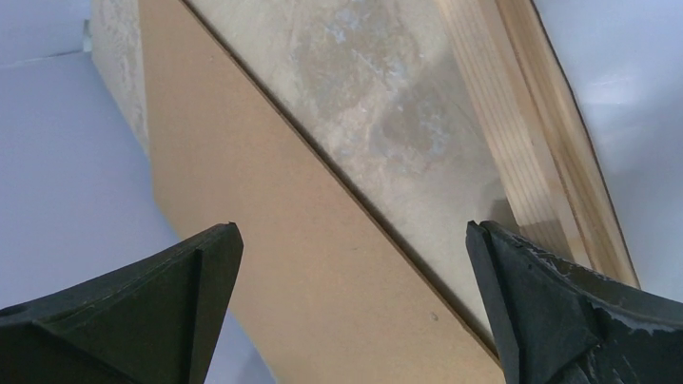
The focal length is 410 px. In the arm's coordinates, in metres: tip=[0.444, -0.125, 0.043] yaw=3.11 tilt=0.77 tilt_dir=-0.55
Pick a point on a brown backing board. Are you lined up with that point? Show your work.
Brown backing board: at (345, 317)
Spot straight below the gripper: (420, 186)
Offset right in the image ≈ -0.047 m
Offset up in the image ≈ -0.110 m
Image right, in the arm's axes = (cos(yaw), sin(yaw)) = (cos(3.11), sin(3.11)) = (-1.000, 0.032)
Image up, in the arm's axes = (-sin(yaw), cos(yaw)) = (-0.032, -1.000)
Move = offset right × image right + offset up × image up = -0.047 × (-1.000, 0.032) + (-0.110) × (-0.032, -1.000) = (0.051, 0.108) m
Goal = tip + move = (0.444, -0.125) + (0.051, 0.108) = (0.495, -0.017) m
Distance to move = √(0.051² + 0.108²) = 0.119 m
Lined up (within 0.02 m)? 0.119 ≥ 0.02, so no
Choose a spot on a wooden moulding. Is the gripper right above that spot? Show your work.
Wooden moulding: at (518, 88)
Spot straight below the gripper: (420, 186)
Offset right in the image ≈ 0.040 m
Offset up in the image ≈ 0.054 m
Image right, in the arm's axes = (cos(yaw), sin(yaw)) = (cos(3.11), sin(3.11)) = (-1.000, 0.032)
Image up, in the arm's axes = (-sin(yaw), cos(yaw)) = (-0.032, -1.000)
Move = offset right × image right + offset up × image up = 0.040 × (-1.000, 0.032) + 0.054 × (-0.032, -1.000) = (-0.042, -0.053) m
Goal = tip + move = (0.444, -0.125) + (-0.042, -0.053) = (0.402, -0.178) m
Distance to move = √((-0.042)² + (-0.053)²) = 0.068 m
Lined up (within 0.02 m)? 0.068 ≥ 0.02, so no
